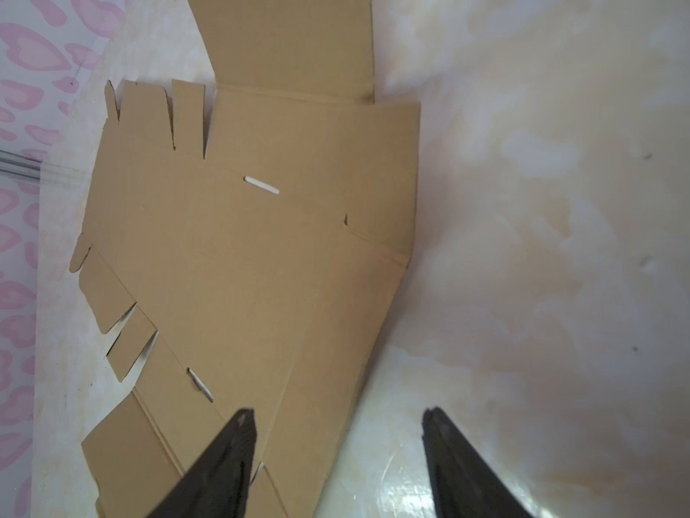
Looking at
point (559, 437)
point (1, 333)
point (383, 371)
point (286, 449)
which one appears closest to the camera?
point (559, 437)

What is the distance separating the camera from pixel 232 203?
21.2cm

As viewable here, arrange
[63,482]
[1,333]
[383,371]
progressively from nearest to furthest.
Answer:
[383,371] < [63,482] < [1,333]

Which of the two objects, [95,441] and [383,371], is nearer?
[383,371]

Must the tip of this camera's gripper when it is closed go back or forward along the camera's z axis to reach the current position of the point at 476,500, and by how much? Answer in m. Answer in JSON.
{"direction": "back", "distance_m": 0.033}

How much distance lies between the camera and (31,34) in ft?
1.291

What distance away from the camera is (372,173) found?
14.7 cm

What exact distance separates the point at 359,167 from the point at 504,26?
0.080m

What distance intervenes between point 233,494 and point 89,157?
50.4 centimetres

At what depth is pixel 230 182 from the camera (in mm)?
215

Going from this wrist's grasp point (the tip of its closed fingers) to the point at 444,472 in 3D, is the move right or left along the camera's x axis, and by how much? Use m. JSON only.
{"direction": "right", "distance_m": 0.030}

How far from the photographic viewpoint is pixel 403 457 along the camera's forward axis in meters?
0.131

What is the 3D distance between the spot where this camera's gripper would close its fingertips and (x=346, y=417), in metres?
0.059

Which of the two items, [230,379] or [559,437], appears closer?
[559,437]

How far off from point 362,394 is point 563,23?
0.167 meters

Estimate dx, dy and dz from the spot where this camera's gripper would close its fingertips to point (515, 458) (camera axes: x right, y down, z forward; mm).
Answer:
(67, 18, 16)

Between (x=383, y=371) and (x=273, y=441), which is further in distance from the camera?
(x=273, y=441)

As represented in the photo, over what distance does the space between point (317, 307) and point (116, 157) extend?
1.110 feet

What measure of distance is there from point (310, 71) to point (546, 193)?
0.135 metres

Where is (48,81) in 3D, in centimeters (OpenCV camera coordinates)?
(-48.2, -26.9, 45.6)

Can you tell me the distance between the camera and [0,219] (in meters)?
0.554

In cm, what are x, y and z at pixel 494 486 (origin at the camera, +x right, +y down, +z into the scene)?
(3.3, 4.7, 6.4)

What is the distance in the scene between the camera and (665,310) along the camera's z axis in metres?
0.092

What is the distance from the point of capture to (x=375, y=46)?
0.156 meters

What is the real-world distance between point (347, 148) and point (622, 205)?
4.55 inches

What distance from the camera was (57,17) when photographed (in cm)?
38.3

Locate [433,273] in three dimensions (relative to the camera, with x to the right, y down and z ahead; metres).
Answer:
(0.039, 0.006, 0.131)
